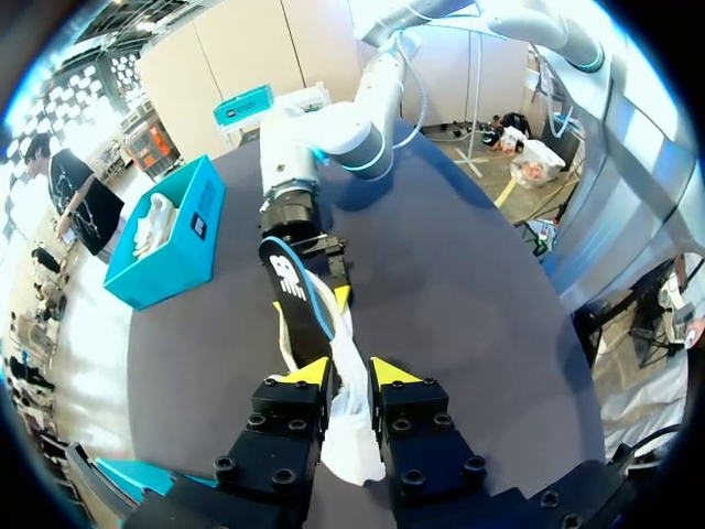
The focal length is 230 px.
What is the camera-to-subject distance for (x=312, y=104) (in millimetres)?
1231

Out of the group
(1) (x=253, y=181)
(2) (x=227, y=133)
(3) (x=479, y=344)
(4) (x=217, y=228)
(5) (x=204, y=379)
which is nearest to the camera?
(3) (x=479, y=344)

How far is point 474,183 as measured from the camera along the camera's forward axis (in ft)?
1.569

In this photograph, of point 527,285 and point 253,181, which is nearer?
point 527,285

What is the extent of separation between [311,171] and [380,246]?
0.591 feet

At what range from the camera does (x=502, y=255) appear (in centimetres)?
36.9

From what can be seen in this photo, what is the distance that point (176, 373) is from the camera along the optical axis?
0.334m

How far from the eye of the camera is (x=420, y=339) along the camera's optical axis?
1.052ft

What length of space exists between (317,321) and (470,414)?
0.251 meters

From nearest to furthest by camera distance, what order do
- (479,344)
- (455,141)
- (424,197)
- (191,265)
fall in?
(479,344) < (191,265) < (424,197) < (455,141)

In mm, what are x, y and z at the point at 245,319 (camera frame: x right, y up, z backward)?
(-188, -87, -380)

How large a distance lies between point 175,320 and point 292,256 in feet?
1.245

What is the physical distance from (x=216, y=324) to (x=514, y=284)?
550 mm

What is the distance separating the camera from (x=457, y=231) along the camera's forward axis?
1.349ft

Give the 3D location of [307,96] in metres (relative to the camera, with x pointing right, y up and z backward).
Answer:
(-0.288, 1.170, -1.235)

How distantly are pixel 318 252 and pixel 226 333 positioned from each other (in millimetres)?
230

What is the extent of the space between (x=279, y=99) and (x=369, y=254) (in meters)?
1.620

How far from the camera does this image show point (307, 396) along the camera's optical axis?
77 millimetres

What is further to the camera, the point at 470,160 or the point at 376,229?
the point at 470,160

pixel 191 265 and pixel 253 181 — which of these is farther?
pixel 253 181

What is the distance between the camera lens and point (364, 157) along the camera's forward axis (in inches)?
14.30

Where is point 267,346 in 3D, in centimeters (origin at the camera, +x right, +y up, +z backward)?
(-13.6, -12.5, -34.9)

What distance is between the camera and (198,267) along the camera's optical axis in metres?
0.402
